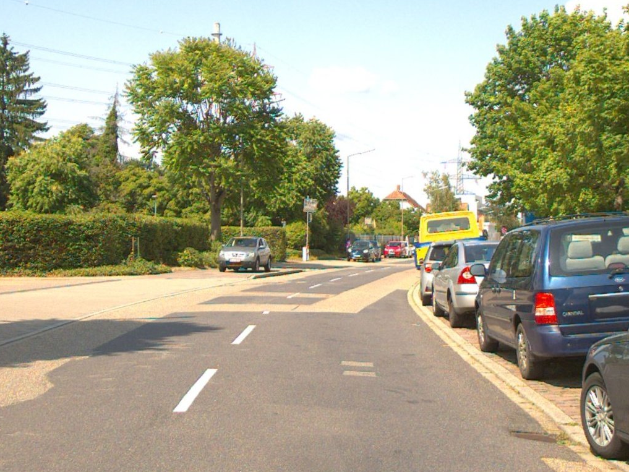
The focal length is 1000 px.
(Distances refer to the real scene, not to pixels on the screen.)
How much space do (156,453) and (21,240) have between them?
3326cm

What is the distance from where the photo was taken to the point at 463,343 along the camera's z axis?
1501 cm

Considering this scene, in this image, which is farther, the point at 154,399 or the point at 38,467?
the point at 154,399

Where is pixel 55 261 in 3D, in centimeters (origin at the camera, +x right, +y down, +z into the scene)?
(-1031, 96, 3945)

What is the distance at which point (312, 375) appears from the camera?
35.4 feet

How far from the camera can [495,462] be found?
23.2 ft

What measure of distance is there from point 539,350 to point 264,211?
208 feet

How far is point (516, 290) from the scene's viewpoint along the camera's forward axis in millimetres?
11715

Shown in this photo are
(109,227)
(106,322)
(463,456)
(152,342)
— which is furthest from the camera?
(109,227)

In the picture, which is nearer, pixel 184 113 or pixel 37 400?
pixel 37 400

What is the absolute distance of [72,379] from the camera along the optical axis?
10386mm

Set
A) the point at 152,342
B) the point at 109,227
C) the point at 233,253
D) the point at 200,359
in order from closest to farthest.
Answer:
the point at 200,359 < the point at 152,342 < the point at 109,227 < the point at 233,253

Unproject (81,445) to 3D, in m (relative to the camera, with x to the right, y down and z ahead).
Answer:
(-1.67, 1.43, 7.10)

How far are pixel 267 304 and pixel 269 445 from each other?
15439mm

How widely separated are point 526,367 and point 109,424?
18.4 ft

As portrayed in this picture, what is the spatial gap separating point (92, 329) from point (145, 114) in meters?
39.7

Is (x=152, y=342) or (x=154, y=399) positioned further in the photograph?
(x=152, y=342)

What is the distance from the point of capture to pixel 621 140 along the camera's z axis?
21767 millimetres

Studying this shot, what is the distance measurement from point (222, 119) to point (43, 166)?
28.0m

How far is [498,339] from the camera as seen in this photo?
1439cm

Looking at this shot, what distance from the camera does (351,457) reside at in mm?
6883

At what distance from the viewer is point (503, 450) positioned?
24.4 feet

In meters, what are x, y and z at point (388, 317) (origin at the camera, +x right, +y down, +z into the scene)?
(1.38, 1.45, 18.67)
